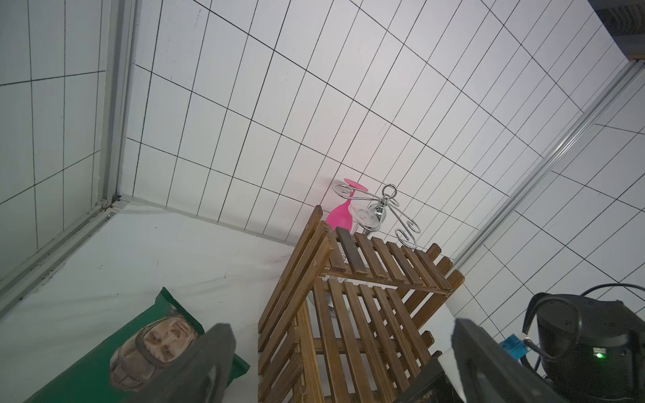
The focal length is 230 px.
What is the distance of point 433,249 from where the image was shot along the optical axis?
0.476 metres

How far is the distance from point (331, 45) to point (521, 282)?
86.7 cm

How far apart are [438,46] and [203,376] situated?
700 millimetres

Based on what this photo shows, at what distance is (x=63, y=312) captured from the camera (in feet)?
1.136

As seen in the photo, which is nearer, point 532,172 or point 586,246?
point 586,246

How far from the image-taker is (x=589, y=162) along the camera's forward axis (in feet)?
2.213

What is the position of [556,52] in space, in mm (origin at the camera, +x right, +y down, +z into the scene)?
(607, -374, 603)

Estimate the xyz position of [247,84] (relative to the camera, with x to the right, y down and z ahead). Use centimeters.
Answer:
(-18.3, -24.4, 50.3)

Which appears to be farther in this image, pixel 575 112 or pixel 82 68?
pixel 575 112

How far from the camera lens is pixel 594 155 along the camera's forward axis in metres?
0.668

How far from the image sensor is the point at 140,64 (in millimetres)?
454

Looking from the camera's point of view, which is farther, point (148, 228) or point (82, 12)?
point (148, 228)

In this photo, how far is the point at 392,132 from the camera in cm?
63.7

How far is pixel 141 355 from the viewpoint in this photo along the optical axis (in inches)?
11.80

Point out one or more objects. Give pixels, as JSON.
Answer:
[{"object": "pink glass", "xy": [341, 214]}, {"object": "chrome wire stand", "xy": [384, 206]}]

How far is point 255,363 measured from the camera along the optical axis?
422 mm

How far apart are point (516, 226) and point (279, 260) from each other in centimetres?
81.1

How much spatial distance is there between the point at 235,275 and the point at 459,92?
2.410ft
